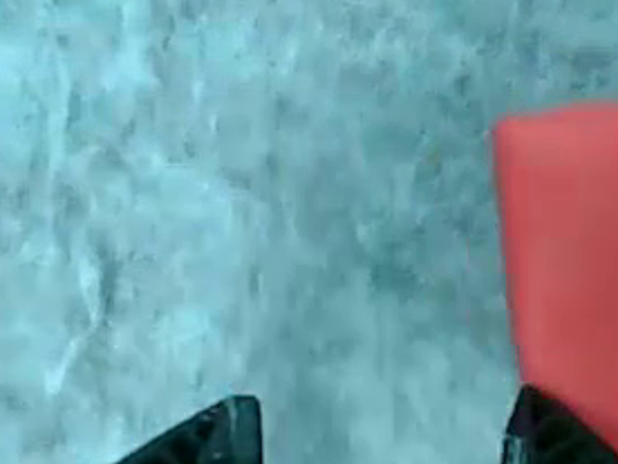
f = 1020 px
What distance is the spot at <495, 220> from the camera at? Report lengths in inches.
5.1
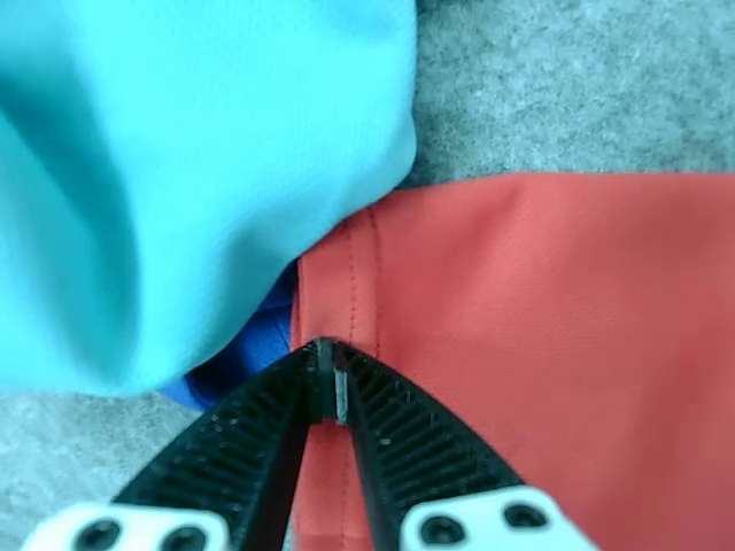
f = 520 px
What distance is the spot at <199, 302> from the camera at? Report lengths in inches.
3.7
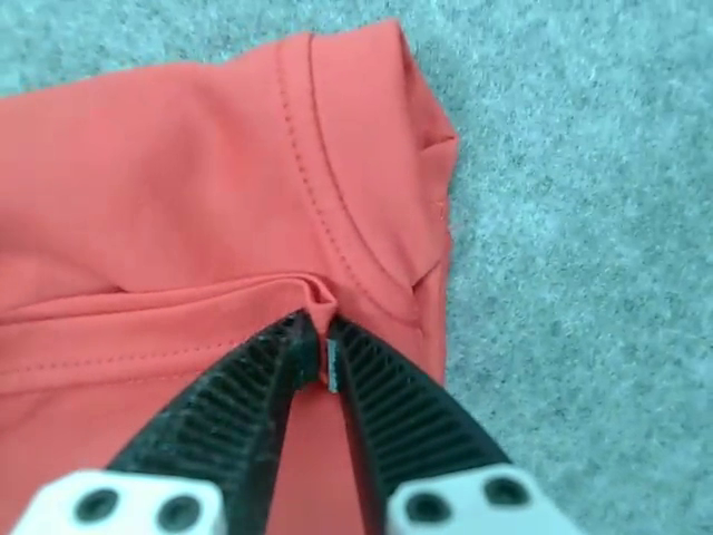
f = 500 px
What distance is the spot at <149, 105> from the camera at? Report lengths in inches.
5.0
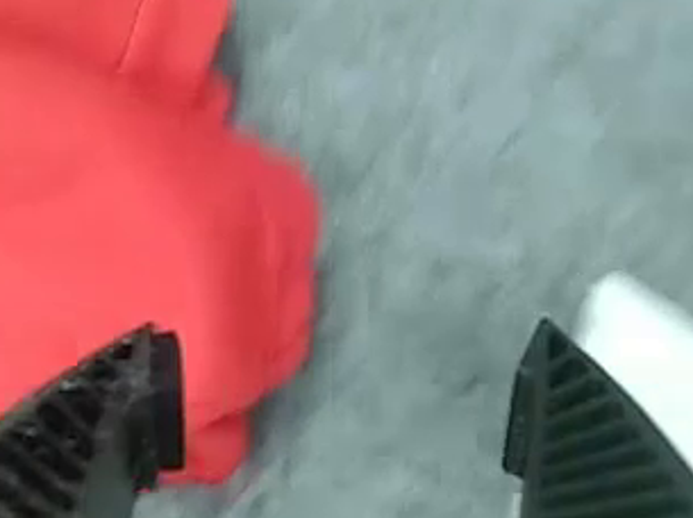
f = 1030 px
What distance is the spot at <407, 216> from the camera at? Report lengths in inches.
9.1
